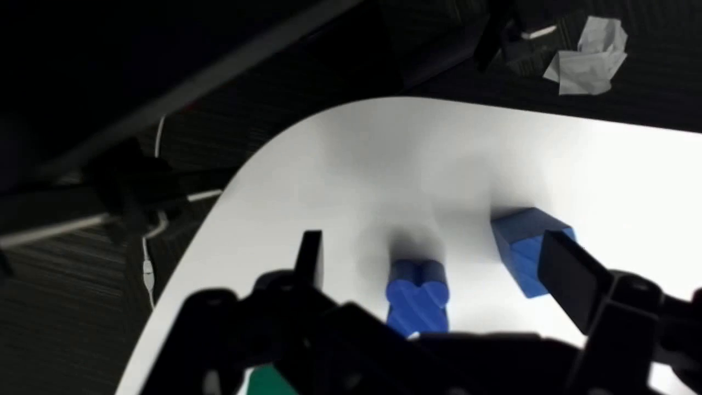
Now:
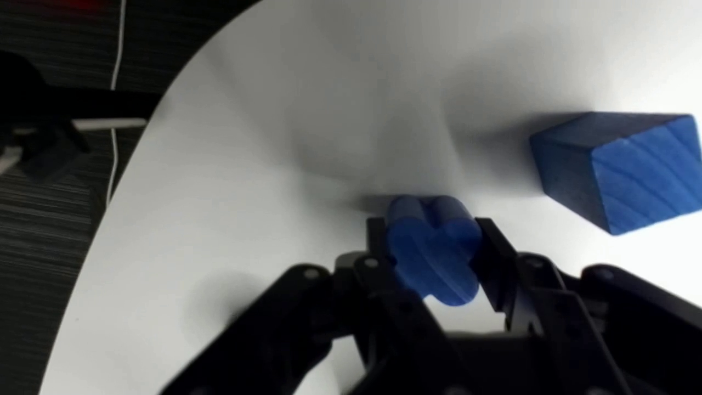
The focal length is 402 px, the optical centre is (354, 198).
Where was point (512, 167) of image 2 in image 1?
[478, 242]
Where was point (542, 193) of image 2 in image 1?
[499, 260]
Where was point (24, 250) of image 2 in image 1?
[65, 268]
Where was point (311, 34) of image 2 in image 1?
[342, 144]
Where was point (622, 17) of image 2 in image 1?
[552, 147]
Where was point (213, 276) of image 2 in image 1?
hidden
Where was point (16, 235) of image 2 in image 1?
[60, 253]
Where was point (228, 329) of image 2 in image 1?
on the gripper
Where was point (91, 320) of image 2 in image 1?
[165, 333]
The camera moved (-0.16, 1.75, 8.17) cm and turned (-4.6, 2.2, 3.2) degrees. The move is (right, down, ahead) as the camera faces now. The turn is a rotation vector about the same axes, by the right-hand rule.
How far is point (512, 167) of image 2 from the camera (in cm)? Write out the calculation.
Match in image 1: (478, 242)
Lens distortion: small
Without the rotation = (478, 242) rotated by (4.6, -2.2, -3.2) degrees = (462, 203)
Disparity in x = 462 − 512 = -50 px
Pixels from centre = 462 − 354 = 108 px
Depth = (focal length × move right − pixels from centre × move ahead) ÷ disparity = (402 × (-0.16) − 108 × 8.17) ÷ (-50) = (-64.32 − 882.36) ÷ (-50) = -946.68 ÷ (-50) = 18.9 cm
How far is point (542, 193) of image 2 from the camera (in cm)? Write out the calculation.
Match in image 1: (499, 260)
Lens distortion: small
Without the rotation = (499, 260) rotated by (4.6, -2.2, -3.2) degrees = (483, 219)
Disparity in x = 483 − 542 = -59 px
Pixels from centre = 483 − 354 = 129 px
Depth = (focal length × move right − pixels from centre × move ahead) ÷ disparity = (402 × (-0.16) − 129 × 8.17) ÷ (-59) = (-64.32 − 1053.93) ÷ (-59) = -1118.25 ÷ (-59) = 19.0 cm
